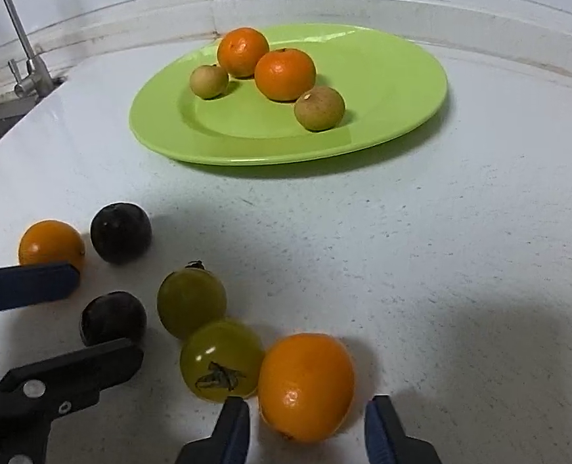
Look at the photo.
Operator: The spot at pixel (x=433, y=422) or the spot at pixel (x=429, y=452), farther from camera? Tell me briefly.
Robot: The spot at pixel (x=433, y=422).
Operator: Estimate how far from the lens the spot at pixel (x=421, y=452) is. Answer in a sentence.
Robot: It's about 80 mm away.
Operator: Tell me the distance from the camera to the spot at pixel (x=475, y=428). Tell me briefly.
Robot: Around 115 mm.
Operator: How much distance separates the camera from the spot at pixel (x=78, y=36)? Tell me briefly.
Robot: 450 mm from the camera.
